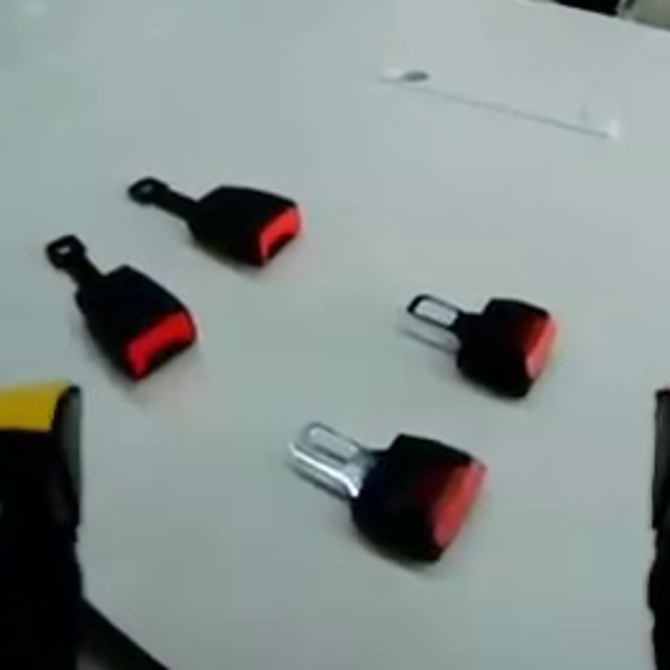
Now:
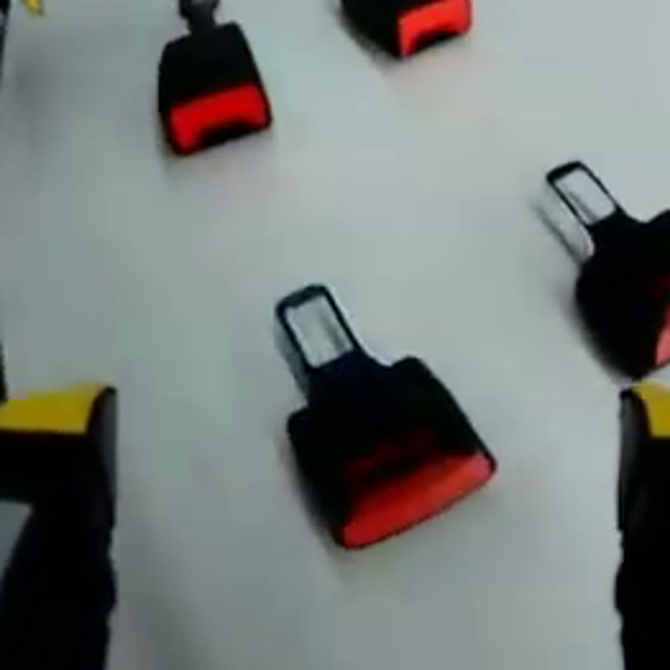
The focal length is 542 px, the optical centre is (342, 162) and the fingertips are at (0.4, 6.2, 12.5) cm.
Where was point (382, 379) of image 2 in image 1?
[394, 452]
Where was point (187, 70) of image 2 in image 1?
[119, 312]
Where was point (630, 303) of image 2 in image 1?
[502, 358]
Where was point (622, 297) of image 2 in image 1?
[495, 357]
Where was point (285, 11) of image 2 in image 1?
[145, 248]
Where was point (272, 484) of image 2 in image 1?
[352, 553]
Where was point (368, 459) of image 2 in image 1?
[412, 500]
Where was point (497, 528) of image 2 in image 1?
[501, 509]
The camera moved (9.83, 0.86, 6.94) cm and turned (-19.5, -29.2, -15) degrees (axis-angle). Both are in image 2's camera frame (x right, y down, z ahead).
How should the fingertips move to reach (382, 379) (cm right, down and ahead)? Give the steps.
Same point in image 1: (394, 452)
Lens distortion: significant, but it mostly cancels in the depth
Corrected for the turn = (394, 452) rotated by (19.5, 29.2, 15) degrees = (624, 310)
Shift in x = 624 − 382 = 242 px
Pixels from centre = 624 − 342 = 282 px
Depth = (focal length × move right − pixels from centre × move ahead) ÷ shift = (542 × 9.83 − 282 × 6.94) ÷ 242 = (5327.86 − 1957.08) ÷ 242 = 3370.78 ÷ 242 = 13.9 cm
Right of the camera ≈ 1.1 cm
Down from the camera ≈ 5.9 cm
Offset = (right, down, depth) − fingertips = (1.1, 5.9, 13.9) − (0.4, 6.2, 12.5) = (0.7, -0.3, 1.4) cm
Between the fingers? maybe
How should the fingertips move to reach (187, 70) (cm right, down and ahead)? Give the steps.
Same point in image 1: (119, 312)
Lens distortion: too large to triangulate
Estimated depth ≈ 24.9 cm
Right of the camera ≈ -7.4 cm
Down from the camera ≈ -4.4 cm
Offset = (right, down, depth) − fingertips = (-7.4, -4.4, 24.9) − (0.4, 6.2, 12.5) = (-7.8, -10.6, 12.4) cm
Between the fingers? no
